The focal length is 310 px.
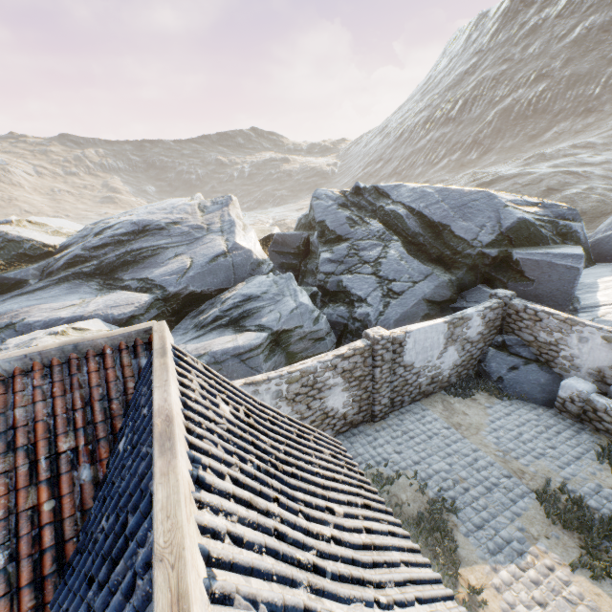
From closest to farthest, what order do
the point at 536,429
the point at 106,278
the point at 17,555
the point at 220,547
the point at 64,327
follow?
the point at 220,547
the point at 17,555
the point at 536,429
the point at 64,327
the point at 106,278

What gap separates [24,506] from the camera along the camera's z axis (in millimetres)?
3158

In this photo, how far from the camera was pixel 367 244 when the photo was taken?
15.9 metres

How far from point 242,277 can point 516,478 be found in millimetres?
13702

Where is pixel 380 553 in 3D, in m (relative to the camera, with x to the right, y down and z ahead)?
(0.87, 2.90, 3.59)

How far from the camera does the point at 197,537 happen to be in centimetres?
179

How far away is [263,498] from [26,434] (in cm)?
284

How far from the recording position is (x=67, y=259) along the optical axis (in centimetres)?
1773

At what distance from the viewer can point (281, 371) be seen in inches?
333

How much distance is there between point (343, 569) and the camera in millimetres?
2812

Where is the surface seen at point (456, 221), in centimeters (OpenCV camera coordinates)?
(744, -418, 1511)

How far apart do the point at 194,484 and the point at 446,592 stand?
11.7 feet

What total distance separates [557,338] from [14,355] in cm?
1388

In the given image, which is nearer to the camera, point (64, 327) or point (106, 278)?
point (64, 327)

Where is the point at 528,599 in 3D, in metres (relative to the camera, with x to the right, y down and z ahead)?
(4.29, 5.66, 5.91)

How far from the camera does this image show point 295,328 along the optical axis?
1266 cm

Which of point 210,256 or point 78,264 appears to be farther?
point 78,264

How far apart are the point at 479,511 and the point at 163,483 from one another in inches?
336

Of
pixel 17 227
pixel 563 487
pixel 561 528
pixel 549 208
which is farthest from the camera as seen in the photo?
pixel 17 227

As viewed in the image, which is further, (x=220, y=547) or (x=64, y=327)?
(x=64, y=327)

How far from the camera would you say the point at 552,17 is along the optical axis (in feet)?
227

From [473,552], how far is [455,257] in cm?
1151

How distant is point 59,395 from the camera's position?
3654 millimetres
